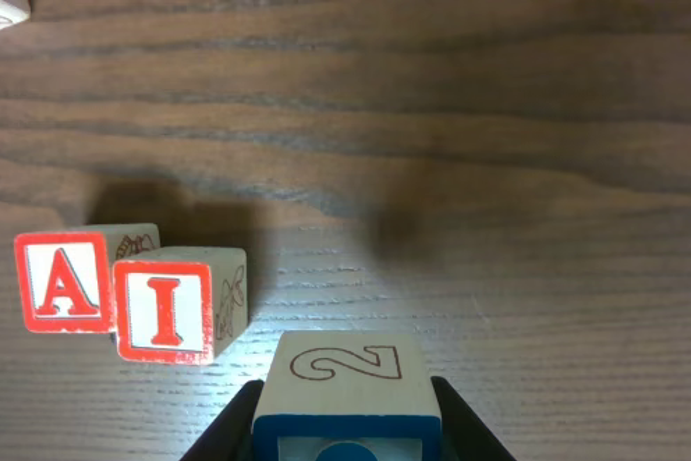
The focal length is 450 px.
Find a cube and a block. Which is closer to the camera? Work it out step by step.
Cube: at (180, 283), depth ≈ 12.6 cm
Block: at (347, 419), depth ≈ 7.1 cm
Compare the depths: 7.1 < 12.6
Closer to the camera: block
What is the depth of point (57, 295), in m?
0.132
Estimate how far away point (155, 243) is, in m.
0.153
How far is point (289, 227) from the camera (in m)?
0.151
